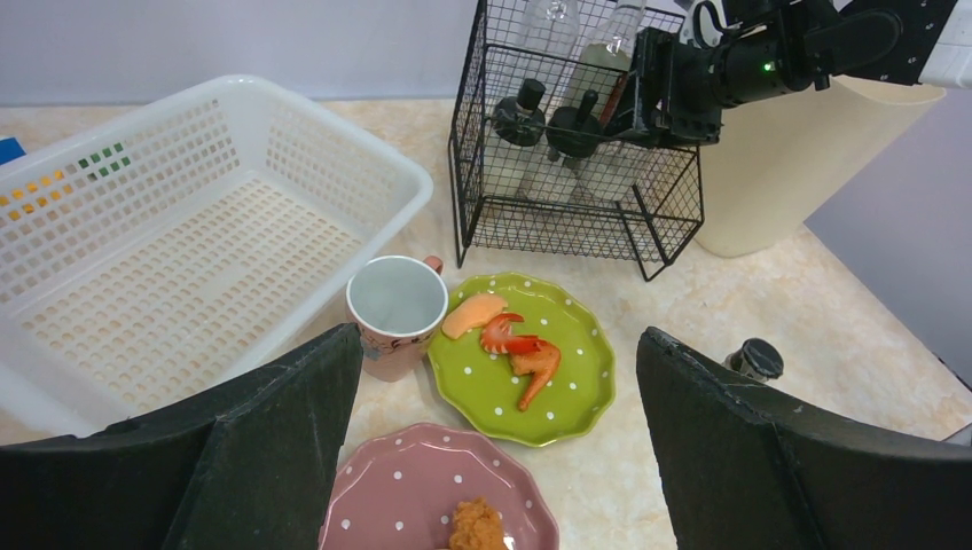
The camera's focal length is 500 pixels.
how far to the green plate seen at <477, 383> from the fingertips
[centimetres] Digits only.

33.6

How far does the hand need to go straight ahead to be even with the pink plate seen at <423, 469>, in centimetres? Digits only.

6.0

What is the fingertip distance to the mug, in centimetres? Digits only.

30.9

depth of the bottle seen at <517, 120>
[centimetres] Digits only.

51.6

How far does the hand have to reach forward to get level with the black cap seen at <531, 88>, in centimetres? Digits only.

39.3

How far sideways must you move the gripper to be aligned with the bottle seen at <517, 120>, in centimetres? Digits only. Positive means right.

+2.4

